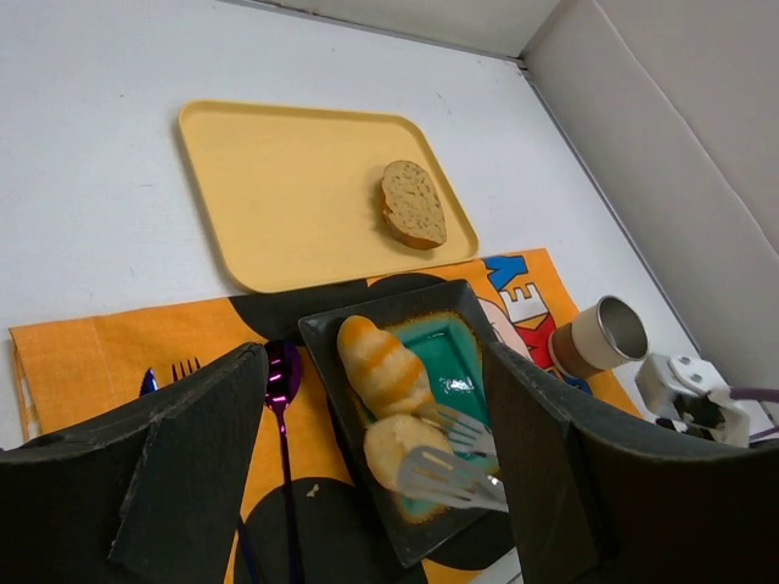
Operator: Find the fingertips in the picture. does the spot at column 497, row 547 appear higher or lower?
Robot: lower
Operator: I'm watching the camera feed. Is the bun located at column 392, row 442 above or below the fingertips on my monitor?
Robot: below
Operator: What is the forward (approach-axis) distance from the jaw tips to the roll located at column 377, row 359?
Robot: approximately 12.2 centimetres
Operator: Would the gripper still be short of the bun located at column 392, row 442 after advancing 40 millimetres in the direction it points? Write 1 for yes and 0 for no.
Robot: 1
